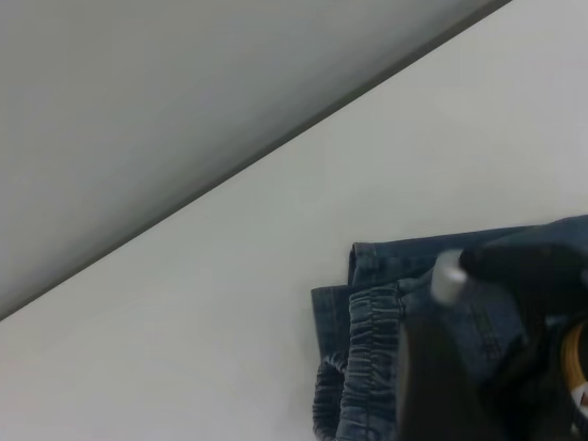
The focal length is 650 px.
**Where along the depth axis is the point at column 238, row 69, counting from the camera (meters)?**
0.550 m

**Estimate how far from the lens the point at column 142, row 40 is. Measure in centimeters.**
46.5 cm

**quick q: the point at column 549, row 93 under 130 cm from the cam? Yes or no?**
yes

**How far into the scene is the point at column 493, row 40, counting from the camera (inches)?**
23.7 in

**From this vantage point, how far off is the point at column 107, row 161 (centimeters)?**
54.9 cm

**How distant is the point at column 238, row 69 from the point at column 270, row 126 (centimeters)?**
10.6 cm

